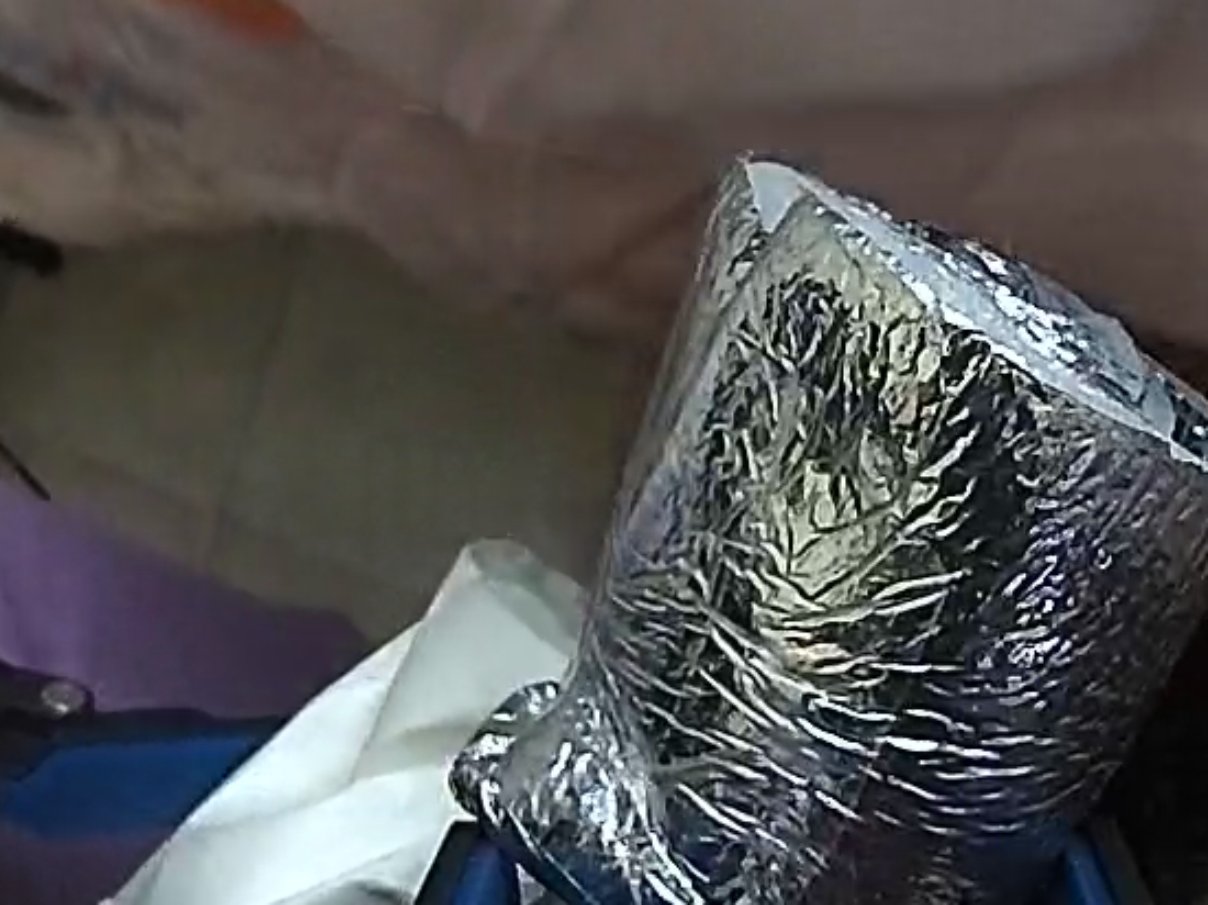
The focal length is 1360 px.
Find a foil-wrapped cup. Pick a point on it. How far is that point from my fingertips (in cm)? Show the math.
Where the fingertips would meet: at (770, 898), depth ≈ 12.9 cm
Foil-wrapped cup: at (916, 541), depth ≈ 9.7 cm
Ahead = object depth - fingertip depth = 9.7 - 12.9 = -3.2 cm
Right of the fingertips ≈ 1.0 cm
Down from the fingertips ≈ -3.5 cm
Total distance = √(ahead² + right² + down²) = √((-3.2)² + 1.0² + (-3.5)²) = 4.8 cm
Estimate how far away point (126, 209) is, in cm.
38.9
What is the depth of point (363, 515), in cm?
64.7
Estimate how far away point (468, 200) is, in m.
0.217
